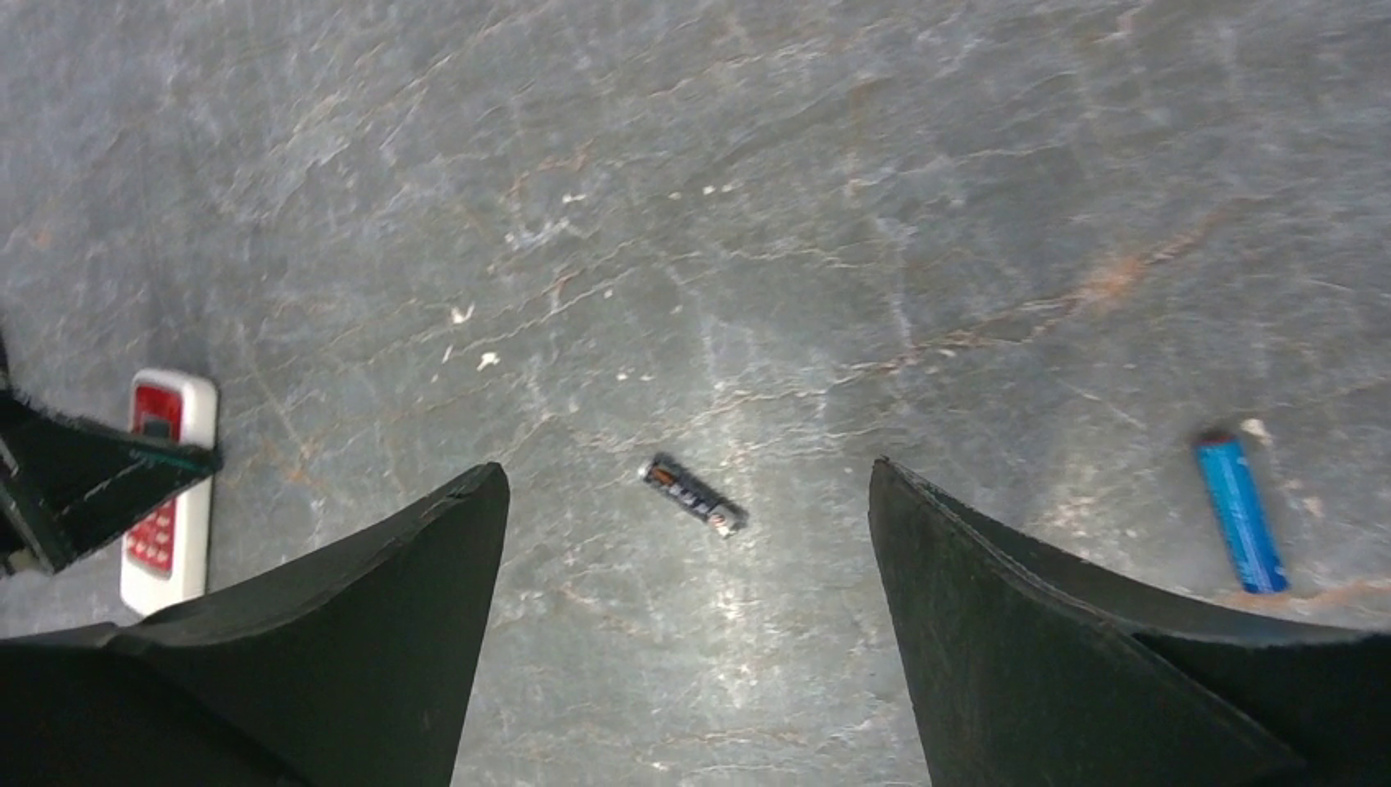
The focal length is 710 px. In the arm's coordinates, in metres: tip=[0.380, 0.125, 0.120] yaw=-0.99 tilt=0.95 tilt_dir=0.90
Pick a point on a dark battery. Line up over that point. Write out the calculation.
Dark battery: at (663, 474)
Where the gripper would land: (812, 442)
Offset right in the picture: about -0.054 m
Offset up in the picture: about -0.013 m
Picture right, in the arm's axes = (cos(yaw), sin(yaw)) = (cos(-0.99), sin(-0.99)) = (0.549, -0.836)
Picture up, in the arm's axes = (-sin(yaw), cos(yaw)) = (0.836, 0.549)
Move = offset right * picture right + offset up * picture up = -0.054 * (0.549, -0.836) + (-0.013) * (0.836, 0.549) = (-0.041, 0.038) m
Target = tip + move = (0.380, 0.125) + (-0.041, 0.038) = (0.339, 0.163) m
Distance to move = sqrt((-0.041)^2 + 0.038^2) = 0.056 m
Lined up before moving (within 0.02 m)? 0.056 >= 0.02, so no
